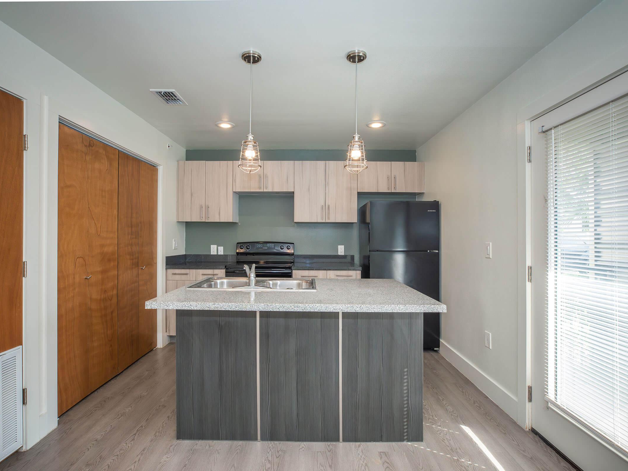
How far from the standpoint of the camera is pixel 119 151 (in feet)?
9.84

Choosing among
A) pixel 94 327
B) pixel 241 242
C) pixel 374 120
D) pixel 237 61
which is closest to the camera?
pixel 237 61

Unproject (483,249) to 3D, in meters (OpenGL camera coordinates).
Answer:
(1.41, -0.12, -2.77)

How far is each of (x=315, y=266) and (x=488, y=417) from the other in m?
2.42

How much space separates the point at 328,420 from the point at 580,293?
1.60 m

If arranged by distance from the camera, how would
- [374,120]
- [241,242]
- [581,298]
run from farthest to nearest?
[241,242] → [374,120] → [581,298]

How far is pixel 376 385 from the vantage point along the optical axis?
2014mm

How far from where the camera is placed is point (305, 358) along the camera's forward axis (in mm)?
2027

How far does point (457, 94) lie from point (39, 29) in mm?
2863

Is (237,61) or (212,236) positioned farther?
(212,236)

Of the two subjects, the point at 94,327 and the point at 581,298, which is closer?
the point at 581,298

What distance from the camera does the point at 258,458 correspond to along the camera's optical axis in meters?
1.88

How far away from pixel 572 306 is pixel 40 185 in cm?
325

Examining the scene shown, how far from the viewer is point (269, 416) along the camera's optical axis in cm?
203

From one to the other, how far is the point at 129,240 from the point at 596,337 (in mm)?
3547

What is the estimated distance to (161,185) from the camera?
3.77 meters

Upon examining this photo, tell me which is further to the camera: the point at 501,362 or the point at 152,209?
the point at 152,209

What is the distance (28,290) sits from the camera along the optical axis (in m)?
1.99

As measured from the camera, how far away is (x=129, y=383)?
2843 mm

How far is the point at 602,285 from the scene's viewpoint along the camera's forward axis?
65.5 inches

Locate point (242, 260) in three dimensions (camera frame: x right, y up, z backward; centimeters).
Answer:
(-91, -32, -424)

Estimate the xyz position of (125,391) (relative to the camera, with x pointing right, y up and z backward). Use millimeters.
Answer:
(-1540, -1273, -2704)

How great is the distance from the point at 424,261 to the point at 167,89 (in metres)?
2.98
